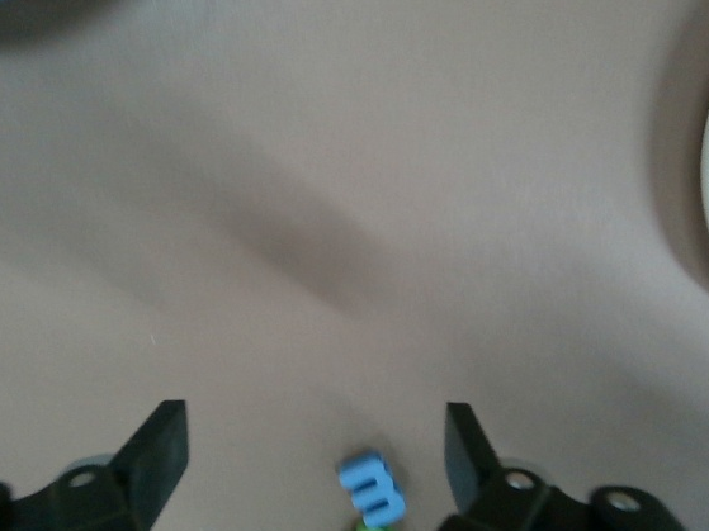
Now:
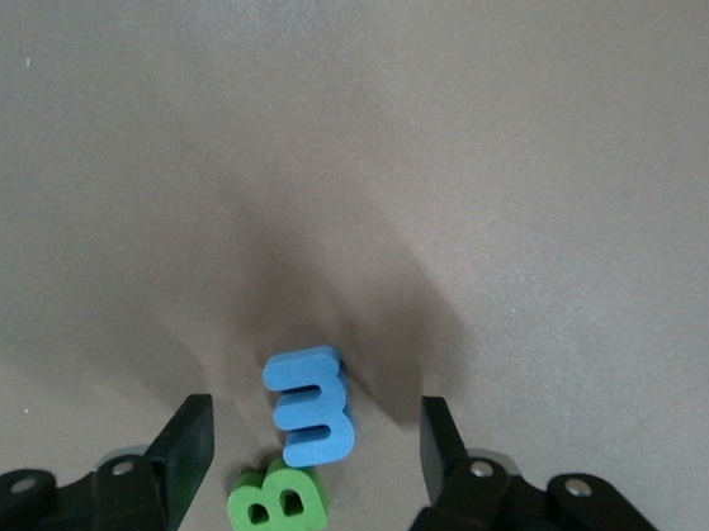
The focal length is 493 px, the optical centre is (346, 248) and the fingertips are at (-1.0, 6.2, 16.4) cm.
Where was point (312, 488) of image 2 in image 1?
out of view
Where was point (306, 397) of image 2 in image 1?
[369, 488]
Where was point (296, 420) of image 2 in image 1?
[366, 501]
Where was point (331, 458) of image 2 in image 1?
[394, 519]
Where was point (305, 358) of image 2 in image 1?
[363, 467]
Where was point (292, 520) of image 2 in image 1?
out of view
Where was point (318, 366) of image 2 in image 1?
[372, 470]
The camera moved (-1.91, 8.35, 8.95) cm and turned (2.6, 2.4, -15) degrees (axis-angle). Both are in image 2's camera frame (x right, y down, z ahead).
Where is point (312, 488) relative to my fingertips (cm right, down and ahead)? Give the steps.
Match in image 1: out of view, so can't triangulate
Depth ≈ 15.4 cm
Right of the camera = (x - centre x) * depth / focal length = (312 - 346) * 15.4 / 493 = -1.1 cm
Down from the camera = (y - centre y) * depth / focal length = (488 - 248) * 15.4 / 493 = 7.5 cm
Offset = (right, down, depth) - fingertips = (-1.1, 7.5, 15.4) - (-1.0, 6.2, 16.4) = (-0.1, 1.3, -1.0) cm
Between the fingers? maybe
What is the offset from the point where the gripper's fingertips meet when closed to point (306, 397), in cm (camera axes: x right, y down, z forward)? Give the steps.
Match in image 1: (369, 488)
Lens distortion: small
Without the rotation = (369, 488) rotated by (-2.6, -2.4, 15) degrees = (281, 511)
Shift in y = 511 - 397 = 114 px
Pixels from centre = 511 - 248 = 263 px
Depth = (focal length * move down - pixels from centre * move ahead) / shift = (493 * 8.35 - 263 * 8.95) / 114 = (4116.55 - 2353.85) / 114 = 1762.7 / 114 = 15.5 cm
Right of the camera = (x - centre x) * depth / focal length = (306 - 346) * 15.5 / 493 = -1.3 cm
Down from the camera = (y - centre y) * depth / focal length = (397 - 248) * 15.5 / 493 = 4.7 cm
Offset = (right, down, depth) - fingertips = (-1.3, 4.7, 15.5) - (-1.0, 6.2, 16.4) = (-0.3, -1.5, -0.9) cm
Between the fingers? maybe
